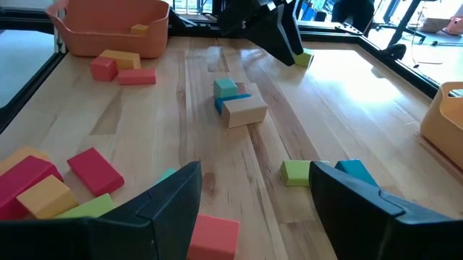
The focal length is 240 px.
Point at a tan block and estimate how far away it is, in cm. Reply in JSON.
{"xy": [244, 110], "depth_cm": 33.4}
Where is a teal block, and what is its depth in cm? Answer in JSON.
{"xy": [226, 87], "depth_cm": 36.9}
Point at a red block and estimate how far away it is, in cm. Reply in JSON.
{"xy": [95, 172], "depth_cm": 24.6}
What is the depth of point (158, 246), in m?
0.063
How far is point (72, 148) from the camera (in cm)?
28.5
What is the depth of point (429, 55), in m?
3.087
